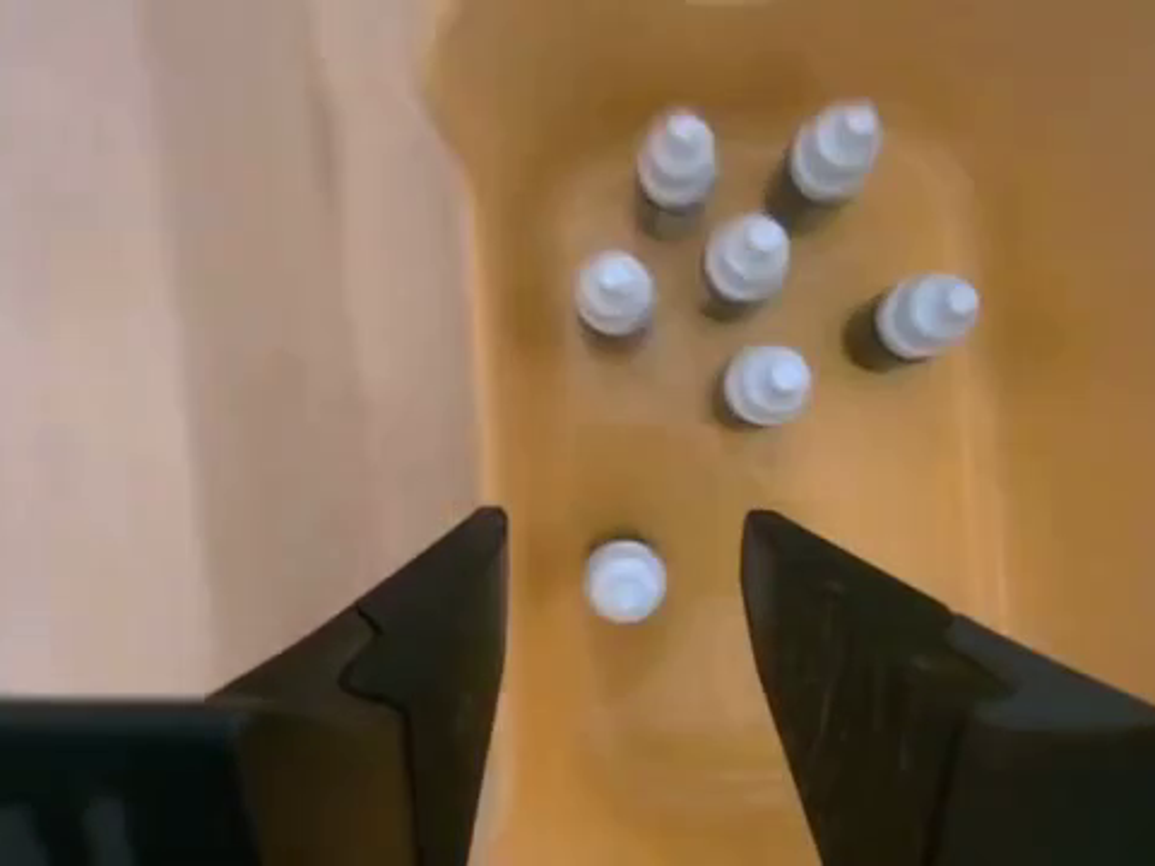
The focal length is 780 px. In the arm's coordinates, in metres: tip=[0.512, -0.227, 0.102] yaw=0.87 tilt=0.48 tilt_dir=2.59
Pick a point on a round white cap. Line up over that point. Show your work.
Round white cap: pixel (624, 578)
Spot straight below the gripper: (620, 546)
Gap right in the image ≈ 0.000 m
Gap up in the image ≈ -0.006 m
Image right, in the arm's axes = (cos(yaw), sin(yaw)) = (cos(0.87), sin(0.87)) = (0.645, 0.764)
Image up, in the arm's axes = (-sin(yaw), cos(yaw)) = (-0.764, 0.645)
Move = gap right × image right + gap up × image up = 0.000 × (0.645, 0.764) + (-0.006) × (-0.764, 0.645) = (0.005, -0.004) m
Goal = tip + move = (0.512, -0.227) + (0.005, -0.004) = (0.517, -0.231) m
Distance to move = √(0.005² + (-0.004)²) = 0.006 m
Lined up to begin with (within 0.02 m)? 0.006 < 0.02, so yes
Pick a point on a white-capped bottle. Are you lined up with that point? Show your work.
White-capped bottle: pixel (836, 145)
Spot straight below the gripper: (620, 546)
Gap right in the image ≈ 0.045 m
Gap up in the image ≈ 0.084 m
Image right, in the arm's axes = (cos(yaw), sin(yaw)) = (cos(0.87), sin(0.87)) = (0.645, 0.764)
Image up, in the arm's axes = (-sin(yaw), cos(yaw)) = (-0.764, 0.645)
Move = gap right × image right + gap up × image up = 0.045 × (0.645, 0.764) + 0.084 × (-0.764, 0.645) = (-0.035, 0.089) m
Goal = tip + move = (0.512, -0.227) + (-0.035, 0.089) = (0.477, -0.138) m
Distance to move = √((-0.035)² + 0.089²) = 0.096 m
Lined up (within 0.02 m)? 0.096 ≥ 0.02, so no
